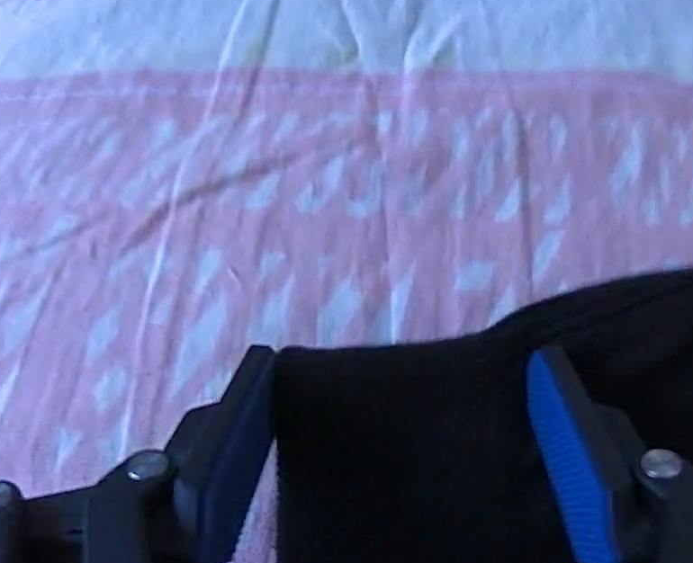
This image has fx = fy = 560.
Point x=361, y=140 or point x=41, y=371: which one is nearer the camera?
point x=41, y=371

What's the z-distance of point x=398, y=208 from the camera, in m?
0.141 m

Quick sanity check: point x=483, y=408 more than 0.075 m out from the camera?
yes

